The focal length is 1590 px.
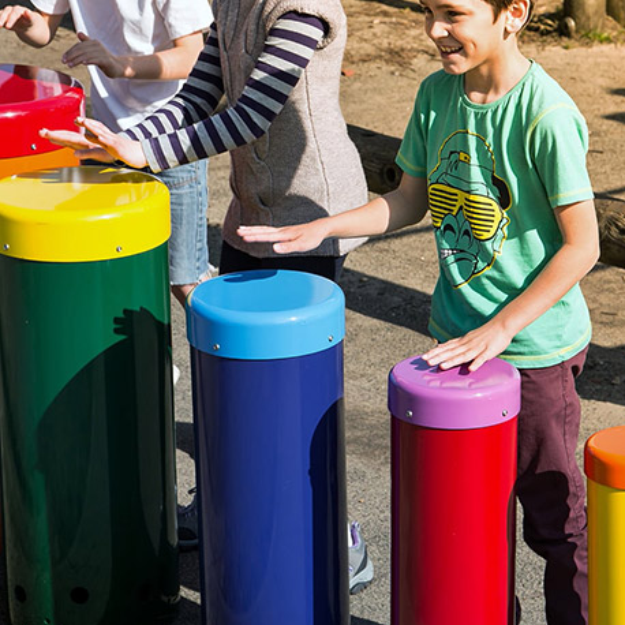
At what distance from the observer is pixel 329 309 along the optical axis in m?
3.12

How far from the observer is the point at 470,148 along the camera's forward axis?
3.06 meters

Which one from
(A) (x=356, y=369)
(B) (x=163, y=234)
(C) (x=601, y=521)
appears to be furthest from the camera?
(A) (x=356, y=369)

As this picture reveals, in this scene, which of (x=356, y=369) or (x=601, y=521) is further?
(x=356, y=369)

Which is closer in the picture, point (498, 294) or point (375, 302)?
point (498, 294)

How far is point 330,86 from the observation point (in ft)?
11.8

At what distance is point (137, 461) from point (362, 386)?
5.10ft

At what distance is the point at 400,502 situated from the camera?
306cm

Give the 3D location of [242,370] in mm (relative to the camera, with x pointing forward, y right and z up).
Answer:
(3100, -137, -113)

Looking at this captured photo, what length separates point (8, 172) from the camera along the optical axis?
147 inches

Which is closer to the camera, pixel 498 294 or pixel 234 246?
pixel 498 294

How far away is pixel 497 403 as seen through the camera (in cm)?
293

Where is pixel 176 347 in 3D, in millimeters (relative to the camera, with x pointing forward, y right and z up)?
(5308, -454, -116)

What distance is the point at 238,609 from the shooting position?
326 centimetres

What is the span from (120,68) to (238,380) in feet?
3.91

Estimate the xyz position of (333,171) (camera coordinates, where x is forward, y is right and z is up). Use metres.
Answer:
(3.61, 0.05, 0.32)

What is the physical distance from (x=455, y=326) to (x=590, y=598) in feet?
1.92

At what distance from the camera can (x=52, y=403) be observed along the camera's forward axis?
3.45 m

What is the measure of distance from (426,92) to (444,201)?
23 centimetres

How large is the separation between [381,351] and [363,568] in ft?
4.89

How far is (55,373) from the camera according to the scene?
343 cm

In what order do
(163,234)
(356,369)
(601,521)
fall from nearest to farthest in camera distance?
(601,521), (163,234), (356,369)

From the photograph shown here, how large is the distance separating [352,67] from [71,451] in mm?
5736
